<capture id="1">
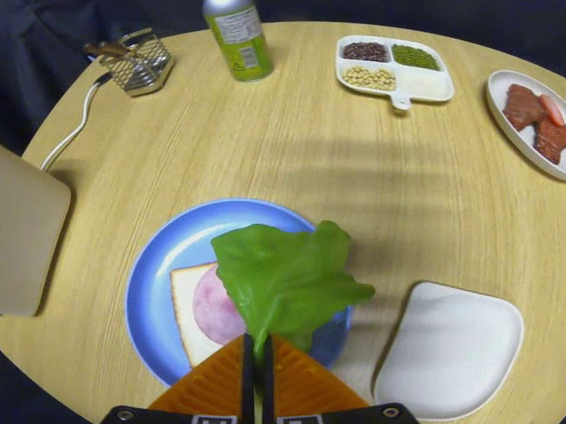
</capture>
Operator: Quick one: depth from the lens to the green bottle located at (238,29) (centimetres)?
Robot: It's roughly 28.9 cm from the lens.
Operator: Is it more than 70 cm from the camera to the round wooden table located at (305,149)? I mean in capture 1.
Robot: no
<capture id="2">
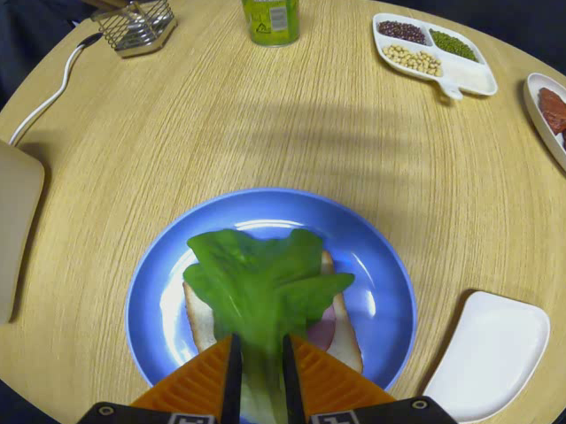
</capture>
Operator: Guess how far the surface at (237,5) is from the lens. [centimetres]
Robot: It's about 36.4 cm away.
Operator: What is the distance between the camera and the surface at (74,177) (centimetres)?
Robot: 26.5 cm or so.
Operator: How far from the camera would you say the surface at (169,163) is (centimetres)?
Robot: Approximately 26.2 cm.
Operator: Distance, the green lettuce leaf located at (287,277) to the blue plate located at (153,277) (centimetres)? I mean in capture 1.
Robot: The distance is about 17.5 cm.
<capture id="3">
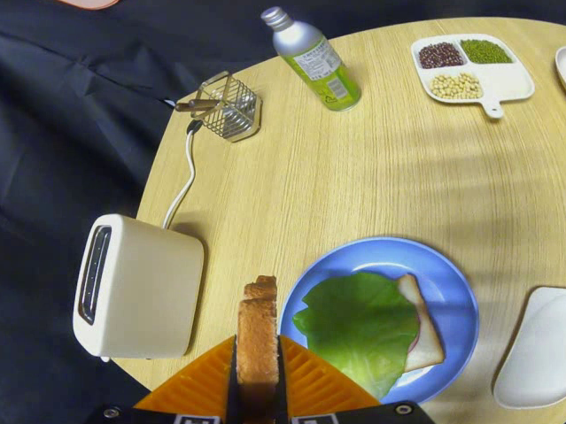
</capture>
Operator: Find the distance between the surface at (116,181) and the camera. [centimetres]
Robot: Roughly 94.1 cm from the viewpoint.
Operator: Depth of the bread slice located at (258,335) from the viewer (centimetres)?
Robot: The camera is 10.5 cm from the bread slice located at (258,335).
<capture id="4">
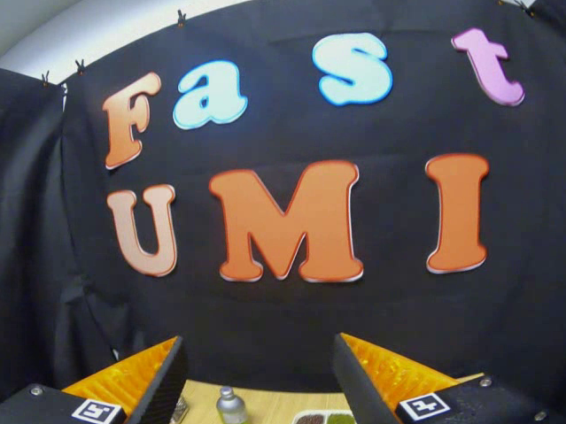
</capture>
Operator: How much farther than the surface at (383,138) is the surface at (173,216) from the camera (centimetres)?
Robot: Looks like 20.5 cm.
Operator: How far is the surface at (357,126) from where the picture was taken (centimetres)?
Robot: Around 63.7 cm.
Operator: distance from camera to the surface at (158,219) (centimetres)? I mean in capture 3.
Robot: Somewhere near 59.1 cm.
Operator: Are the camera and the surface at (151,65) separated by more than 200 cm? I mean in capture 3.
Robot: no
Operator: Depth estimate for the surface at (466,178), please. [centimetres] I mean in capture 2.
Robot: Approximately 24.1 cm.
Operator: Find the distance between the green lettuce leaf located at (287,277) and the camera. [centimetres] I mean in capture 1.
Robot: Looks like 15.8 cm.
